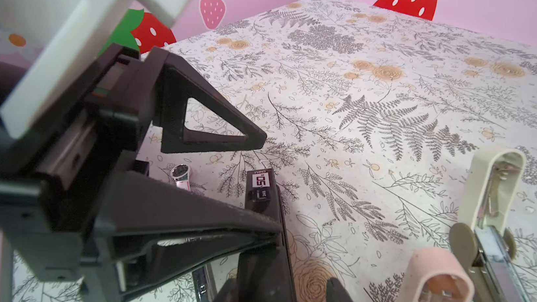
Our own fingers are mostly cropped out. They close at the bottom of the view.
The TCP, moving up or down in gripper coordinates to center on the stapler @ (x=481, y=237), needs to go 23 mm down.
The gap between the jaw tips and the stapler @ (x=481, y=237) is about 150 mm.
